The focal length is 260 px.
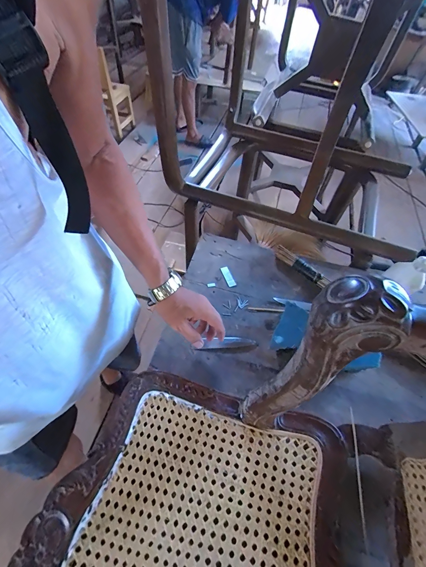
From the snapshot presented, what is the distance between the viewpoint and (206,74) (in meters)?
2.33

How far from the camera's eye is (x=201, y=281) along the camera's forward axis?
2.146ft

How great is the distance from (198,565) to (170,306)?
1.160ft

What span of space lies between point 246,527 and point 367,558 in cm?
18.7

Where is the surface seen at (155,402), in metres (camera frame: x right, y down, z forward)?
(-0.100, 0.207, 0.460)

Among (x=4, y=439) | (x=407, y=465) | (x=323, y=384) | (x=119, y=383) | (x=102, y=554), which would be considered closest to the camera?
(x=323, y=384)

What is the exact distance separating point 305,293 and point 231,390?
289 mm

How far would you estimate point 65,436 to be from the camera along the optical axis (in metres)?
0.65

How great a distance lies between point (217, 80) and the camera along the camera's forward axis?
231.3 centimetres

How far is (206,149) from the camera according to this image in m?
2.12

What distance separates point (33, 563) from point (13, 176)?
480 millimetres

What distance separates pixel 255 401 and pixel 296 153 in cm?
97.8

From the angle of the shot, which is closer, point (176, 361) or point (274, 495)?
point (274, 495)

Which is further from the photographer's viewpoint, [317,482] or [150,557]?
[317,482]

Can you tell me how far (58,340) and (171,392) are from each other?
0.21 m

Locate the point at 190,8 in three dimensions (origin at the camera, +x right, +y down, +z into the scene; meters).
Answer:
(-0.133, -1.612, 1.545)

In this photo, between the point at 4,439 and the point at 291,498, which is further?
the point at 4,439

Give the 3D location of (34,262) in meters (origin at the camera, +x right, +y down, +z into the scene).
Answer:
(-0.176, -0.021, 0.261)

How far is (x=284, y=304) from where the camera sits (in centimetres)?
61.2

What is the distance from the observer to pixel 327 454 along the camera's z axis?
0.42 m

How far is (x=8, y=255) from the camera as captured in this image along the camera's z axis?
0.23 meters

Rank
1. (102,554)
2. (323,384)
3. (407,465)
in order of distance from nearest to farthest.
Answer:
(323,384) → (102,554) → (407,465)

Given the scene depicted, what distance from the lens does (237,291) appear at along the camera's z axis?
0.64m
